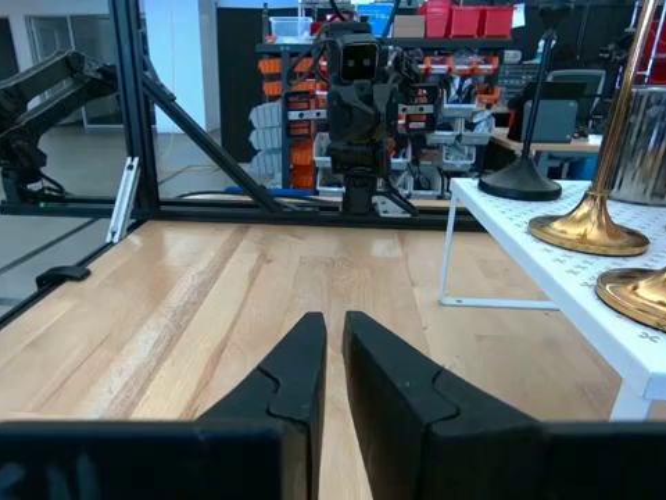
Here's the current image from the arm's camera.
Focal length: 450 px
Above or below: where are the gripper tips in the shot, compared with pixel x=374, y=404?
above

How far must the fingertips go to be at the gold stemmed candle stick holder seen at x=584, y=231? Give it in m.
0.236m

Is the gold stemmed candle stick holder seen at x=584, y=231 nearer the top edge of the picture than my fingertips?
yes

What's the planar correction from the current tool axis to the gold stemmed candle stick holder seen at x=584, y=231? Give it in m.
right by 0.169m; down by 0.027m

